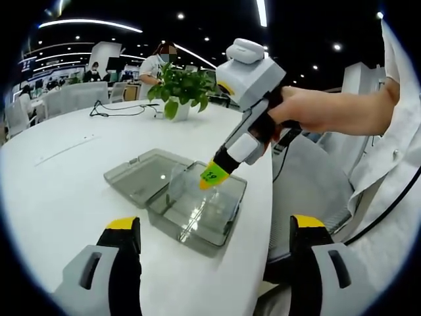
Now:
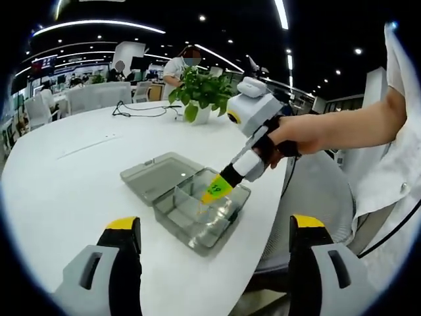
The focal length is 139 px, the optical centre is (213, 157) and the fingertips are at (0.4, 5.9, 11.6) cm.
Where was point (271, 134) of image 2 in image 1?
[272, 111]
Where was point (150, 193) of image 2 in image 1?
[141, 193]
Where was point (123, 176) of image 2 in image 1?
[107, 177]
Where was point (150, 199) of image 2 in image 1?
[142, 200]
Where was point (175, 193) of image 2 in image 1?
[169, 190]
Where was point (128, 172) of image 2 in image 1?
[112, 172]
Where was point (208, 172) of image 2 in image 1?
[199, 166]
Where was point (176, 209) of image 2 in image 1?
[171, 208]
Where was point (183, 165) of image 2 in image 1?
[170, 161]
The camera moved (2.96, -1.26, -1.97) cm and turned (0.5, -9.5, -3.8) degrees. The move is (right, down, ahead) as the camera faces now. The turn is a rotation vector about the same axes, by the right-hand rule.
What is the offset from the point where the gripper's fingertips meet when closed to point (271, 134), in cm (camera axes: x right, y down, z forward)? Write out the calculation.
Same point in image 1: (272, 111)
Lens distortion: small
Corrected for the turn = (272, 111) rotated by (-0.5, 9.5, 3.8) degrees = (305, 113)
Parallax in x = 305 - 271 = 34 px
Pixels from centre = 305 - 213 = 92 px
Depth = (focal length · move right - pixels from centre · move ahead) / parallax = (139 · 2.96 - 92 · (-1.97)) / 34 = (411.44 - (-181.24)) / 34 = 592.68 / 34 = 17.4 cm
Right of the camera ≈ 7.8 cm
Down from the camera ≈ -3.1 cm
From the fingertips = (right, down, depth) - fingertips = (7.8, -3.1, 17.4) - (0.4, 5.9, 11.6) = (7.4, -9.0, 5.8) cm
Between the fingers? no
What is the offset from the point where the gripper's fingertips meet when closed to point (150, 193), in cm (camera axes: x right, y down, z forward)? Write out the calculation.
Same point in image 1: (141, 193)
Lens distortion: too large to triangulate
Estimated depth ≈ 23.4 cm
Right of the camera ≈ -11.6 cm
Down from the camera ≈ 6.6 cm
From the fingertips = (right, down, depth) - fingertips = (-11.6, 6.6, 23.4) - (0.4, 5.9, 11.6) = (-12.0, 0.7, 11.8) cm
Between the fingers? no
